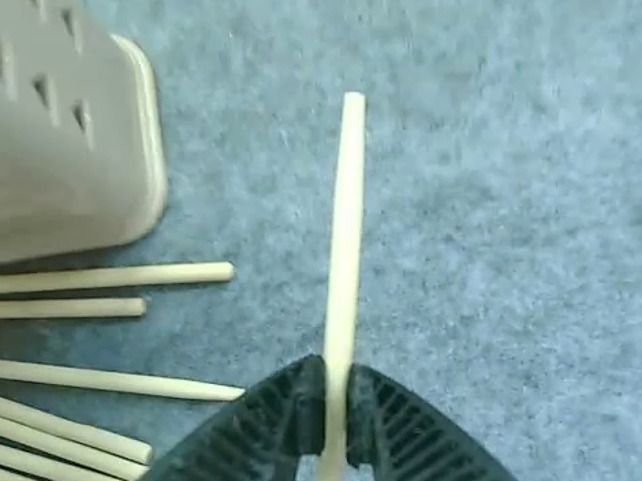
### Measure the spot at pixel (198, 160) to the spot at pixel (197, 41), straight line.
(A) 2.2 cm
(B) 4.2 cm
B

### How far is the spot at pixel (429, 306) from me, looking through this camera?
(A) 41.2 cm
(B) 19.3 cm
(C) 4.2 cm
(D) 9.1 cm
B

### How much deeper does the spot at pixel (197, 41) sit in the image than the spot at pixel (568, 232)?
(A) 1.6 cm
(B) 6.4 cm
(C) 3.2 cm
C

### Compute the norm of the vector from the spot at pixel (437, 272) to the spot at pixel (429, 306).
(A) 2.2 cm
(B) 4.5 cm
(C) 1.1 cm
C

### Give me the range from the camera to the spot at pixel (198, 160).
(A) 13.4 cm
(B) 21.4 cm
B

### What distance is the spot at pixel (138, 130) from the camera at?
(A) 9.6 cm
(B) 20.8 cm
B

